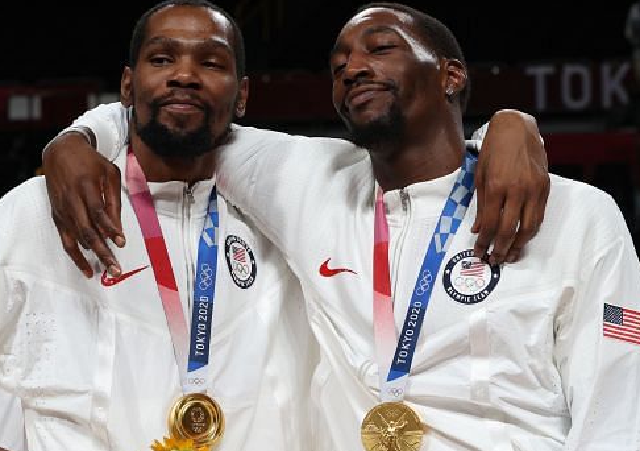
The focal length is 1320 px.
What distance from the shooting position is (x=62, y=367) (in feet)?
9.34

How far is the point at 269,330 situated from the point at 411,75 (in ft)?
2.15

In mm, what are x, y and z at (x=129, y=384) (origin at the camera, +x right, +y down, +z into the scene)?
(-412, 344, 2847)

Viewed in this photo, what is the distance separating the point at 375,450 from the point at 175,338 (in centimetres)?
52

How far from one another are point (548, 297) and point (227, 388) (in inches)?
28.4

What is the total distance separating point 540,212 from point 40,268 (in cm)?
110

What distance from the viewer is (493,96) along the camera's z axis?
15.9 m

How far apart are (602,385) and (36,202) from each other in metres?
1.31

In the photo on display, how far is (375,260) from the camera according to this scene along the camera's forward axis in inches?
112

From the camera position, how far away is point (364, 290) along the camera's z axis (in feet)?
9.30

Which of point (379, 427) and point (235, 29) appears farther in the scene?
point (235, 29)

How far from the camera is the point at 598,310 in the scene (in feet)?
8.75

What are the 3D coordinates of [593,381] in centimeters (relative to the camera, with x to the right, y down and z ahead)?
(55, 31, 263)

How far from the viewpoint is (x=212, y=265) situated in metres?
2.97

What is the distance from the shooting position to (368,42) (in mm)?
2986

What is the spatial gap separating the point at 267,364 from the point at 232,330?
0.11m

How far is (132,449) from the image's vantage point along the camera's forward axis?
2815mm

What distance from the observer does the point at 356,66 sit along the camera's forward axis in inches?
117

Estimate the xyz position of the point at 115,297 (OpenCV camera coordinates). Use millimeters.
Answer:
(-455, 160, 2928)
